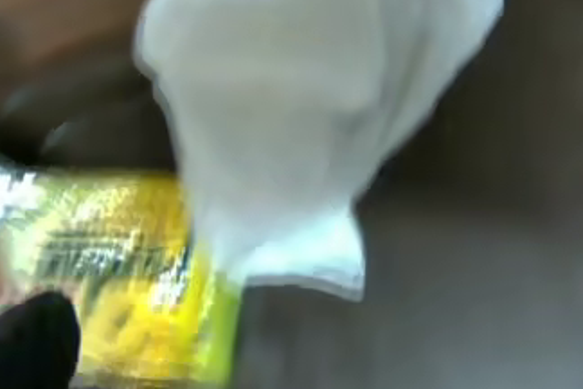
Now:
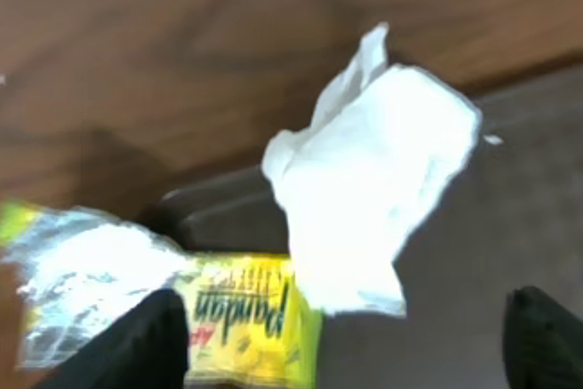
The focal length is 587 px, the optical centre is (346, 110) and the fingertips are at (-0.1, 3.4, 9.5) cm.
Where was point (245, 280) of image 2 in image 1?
[127, 220]
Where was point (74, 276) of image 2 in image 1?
out of view
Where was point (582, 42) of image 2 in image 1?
out of view
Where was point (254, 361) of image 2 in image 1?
[139, 341]
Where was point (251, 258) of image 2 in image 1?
[136, 182]
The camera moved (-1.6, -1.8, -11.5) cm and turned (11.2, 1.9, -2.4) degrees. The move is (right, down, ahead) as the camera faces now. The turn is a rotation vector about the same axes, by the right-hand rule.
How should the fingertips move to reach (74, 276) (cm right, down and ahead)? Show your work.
Match in image 1: out of view, so can't triangulate
Depth by eye ≈ 24.8 cm
Right of the camera = (x - centre x) * depth / focal length = (74 - 346) * 24.8 / 587 = -11.5 cm
Down from the camera = (y - centre y) * depth / focal length = (276 - 110) * 24.8 / 587 = 7.0 cm
Offset = (right, down, depth) - fingertips = (-11.5, 7.0, 24.8) - (-0.1, 3.4, 9.5) = (-11.4, 3.6, 15.3) cm
Between the fingers? no
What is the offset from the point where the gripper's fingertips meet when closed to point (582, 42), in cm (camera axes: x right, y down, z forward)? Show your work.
Match in image 1: out of view, so can't triangulate
Depth by eye ≈ 30.9 cm
Right of the camera = (x - centre x) * depth / focal length = (582 - 346) * 30.9 / 587 = 12.4 cm
Down from the camera = (y - centre y) * depth / focal length = (42 - 110) * 30.9 / 587 = -3.6 cm
Offset = (right, down, depth) - fingertips = (12.4, -3.6, 30.9) - (-0.1, 3.4, 9.5) = (12.5, -7.0, 21.4) cm
Between the fingers? no
